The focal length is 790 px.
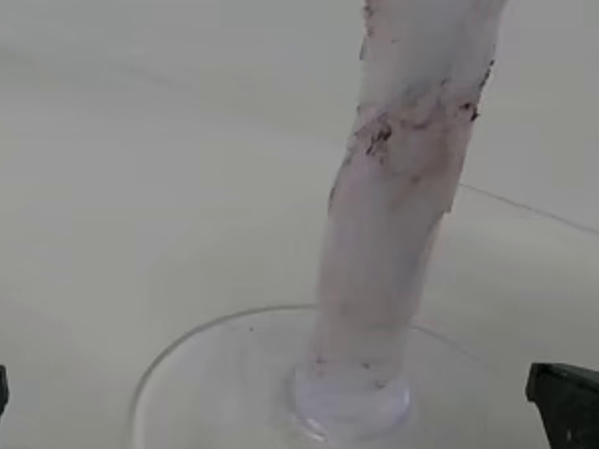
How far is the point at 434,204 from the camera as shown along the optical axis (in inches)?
3.95

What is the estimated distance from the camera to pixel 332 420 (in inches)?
4.83

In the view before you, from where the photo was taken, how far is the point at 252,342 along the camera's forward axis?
5.47 inches

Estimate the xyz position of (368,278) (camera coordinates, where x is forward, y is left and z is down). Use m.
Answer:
(0.108, -0.009, 0.007)

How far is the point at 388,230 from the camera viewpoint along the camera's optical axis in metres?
0.10

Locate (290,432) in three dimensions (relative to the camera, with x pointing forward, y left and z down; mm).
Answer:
(122, 1, 33)

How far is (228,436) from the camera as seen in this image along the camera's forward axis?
0.12 metres

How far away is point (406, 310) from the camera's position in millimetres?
113

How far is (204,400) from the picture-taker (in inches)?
4.95

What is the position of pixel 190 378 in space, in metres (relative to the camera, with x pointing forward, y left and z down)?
(0.129, 0.018, 0.026)

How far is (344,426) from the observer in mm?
123

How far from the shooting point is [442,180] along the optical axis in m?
0.10
